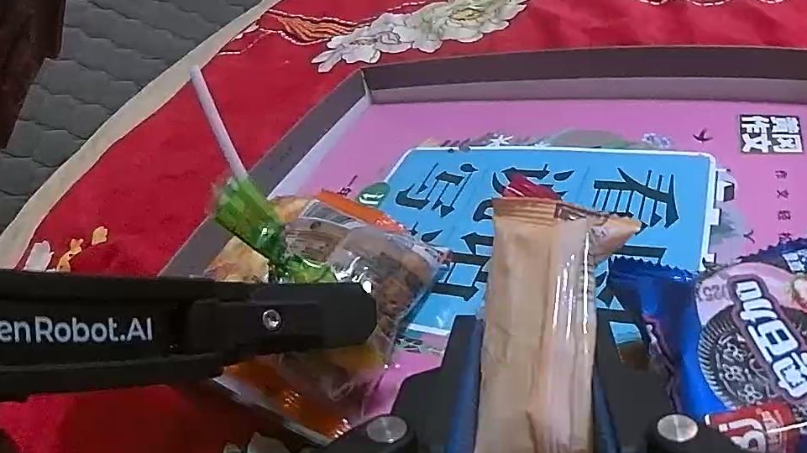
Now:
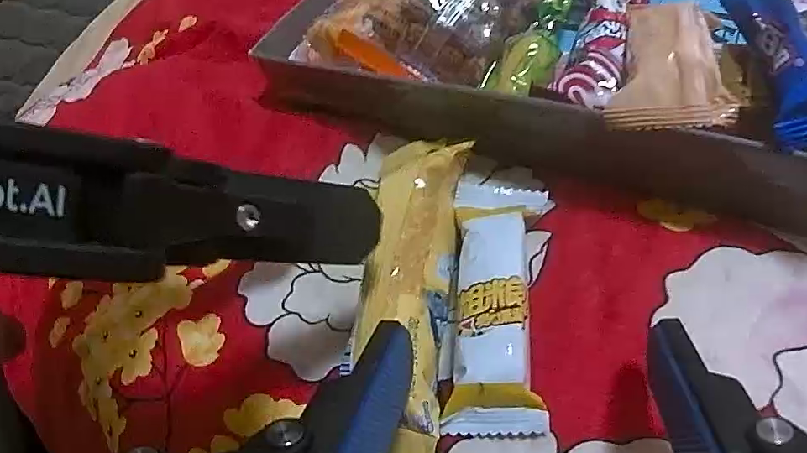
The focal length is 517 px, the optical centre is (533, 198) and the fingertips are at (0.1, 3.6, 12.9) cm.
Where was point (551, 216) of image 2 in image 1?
out of view
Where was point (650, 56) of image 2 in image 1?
[501, 410]
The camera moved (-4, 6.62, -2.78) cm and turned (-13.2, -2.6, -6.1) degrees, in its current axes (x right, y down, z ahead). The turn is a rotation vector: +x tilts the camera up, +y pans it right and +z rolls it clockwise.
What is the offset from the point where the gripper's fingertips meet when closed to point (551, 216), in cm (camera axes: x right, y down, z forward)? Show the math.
In image 1: out of view, so can't triangulate
Depth by eye ≈ 17.1 cm
Right of the camera = (x - centre x) · depth / focal length = (551 - 533) · 17.1 / 517 = 0.6 cm
Down from the camera = (y - centre y) · depth / focal length = (216 - 198) · 17.1 / 517 = 0.6 cm
Offset = (right, down, depth) - fingertips = (0.6, 0.6, 17.1) - (0.1, 3.6, 12.9) = (0.5, -3.0, 4.2) cm
Between the fingers? no
